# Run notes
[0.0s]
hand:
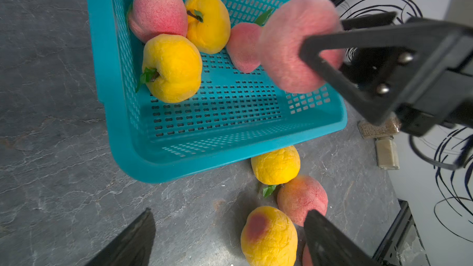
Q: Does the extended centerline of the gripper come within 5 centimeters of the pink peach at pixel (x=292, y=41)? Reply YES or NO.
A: NO
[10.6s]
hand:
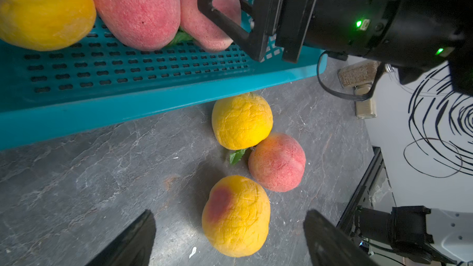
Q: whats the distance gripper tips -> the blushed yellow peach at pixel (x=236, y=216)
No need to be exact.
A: 9 centimeters
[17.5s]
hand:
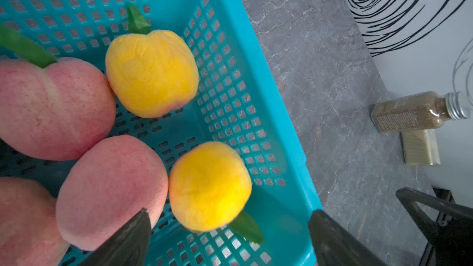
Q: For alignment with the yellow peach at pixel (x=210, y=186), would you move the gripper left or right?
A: Left
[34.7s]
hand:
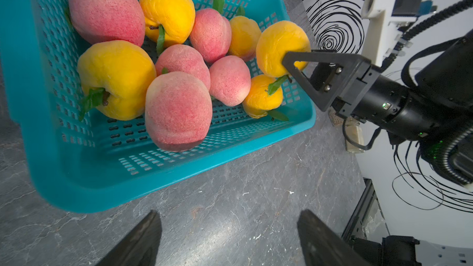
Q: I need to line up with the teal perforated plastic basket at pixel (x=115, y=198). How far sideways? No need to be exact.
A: Left 8 centimeters
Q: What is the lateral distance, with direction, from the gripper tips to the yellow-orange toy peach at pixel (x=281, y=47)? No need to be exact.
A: Right 7 centimeters
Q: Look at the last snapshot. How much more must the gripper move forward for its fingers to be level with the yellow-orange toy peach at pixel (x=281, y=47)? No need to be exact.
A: 19 centimeters
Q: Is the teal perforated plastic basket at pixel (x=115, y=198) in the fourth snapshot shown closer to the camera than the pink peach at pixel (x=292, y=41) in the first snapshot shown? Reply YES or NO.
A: YES
